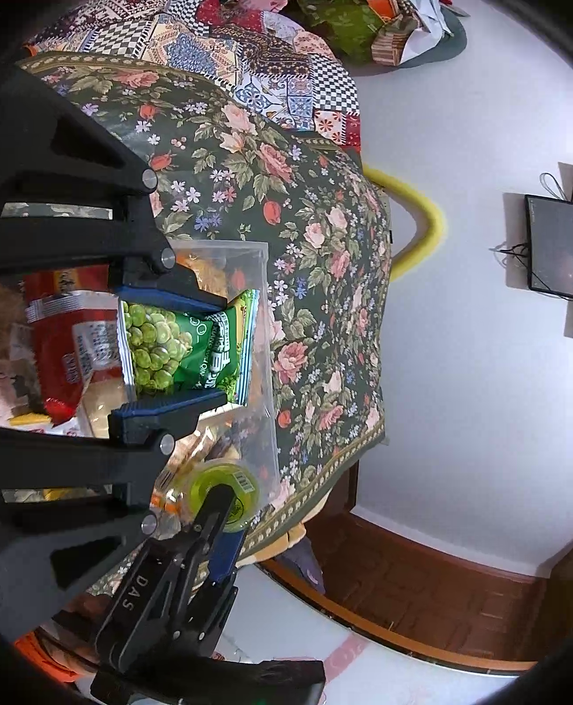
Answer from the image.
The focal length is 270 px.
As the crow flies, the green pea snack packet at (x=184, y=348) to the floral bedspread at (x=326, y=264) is 27.4 cm.
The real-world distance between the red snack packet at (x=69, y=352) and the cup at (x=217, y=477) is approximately 12.4 cm.
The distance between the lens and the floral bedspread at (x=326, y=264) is 33.8 cm.
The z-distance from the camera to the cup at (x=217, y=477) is 16.9 cm.
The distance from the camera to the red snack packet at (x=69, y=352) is 9.7 cm.
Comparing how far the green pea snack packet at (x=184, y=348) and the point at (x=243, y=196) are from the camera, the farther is the point at (x=243, y=196).
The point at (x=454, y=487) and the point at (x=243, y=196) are 181.9 cm apart.
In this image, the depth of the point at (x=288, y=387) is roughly 35.4 cm.
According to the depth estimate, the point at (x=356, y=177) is 43.0 cm from the camera.
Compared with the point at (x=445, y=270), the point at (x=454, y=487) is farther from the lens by 26.2 cm.
